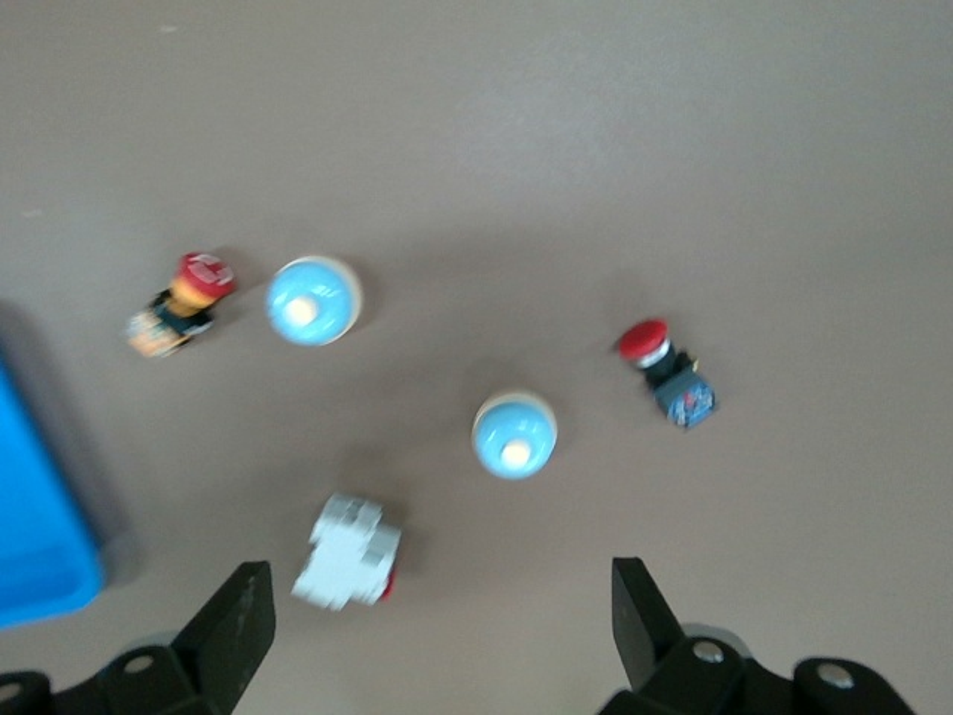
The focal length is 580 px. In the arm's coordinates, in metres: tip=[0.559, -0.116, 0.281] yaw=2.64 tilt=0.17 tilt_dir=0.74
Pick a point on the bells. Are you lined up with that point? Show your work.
Bells: at (310, 301)
Spot straight below the gripper: (481, 336)
Gap right in the picture ≈ -0.114 m
Gap up in the picture ≈ 0.035 m
Picture right, in the arm's axes = (cos(yaw), sin(yaw)) = (cos(2.64), sin(2.64)) = (-0.877, 0.481)
Picture up, in the arm's axes = (-sin(yaw), cos(yaw)) = (-0.481, -0.877)
Move = gap right × picture right + gap up × picture up = -0.114 × (-0.877, 0.481) + 0.035 × (-0.481, -0.877) = (0.083, -0.086) m
Target = tip + move = (0.559, -0.116) + (0.083, -0.086) = (0.642, -0.202) m
Distance to move = √(0.083² + (-0.086)²) = 0.120 m
Lined up (within 0.02 m)? 0.120 ≥ 0.02, so no
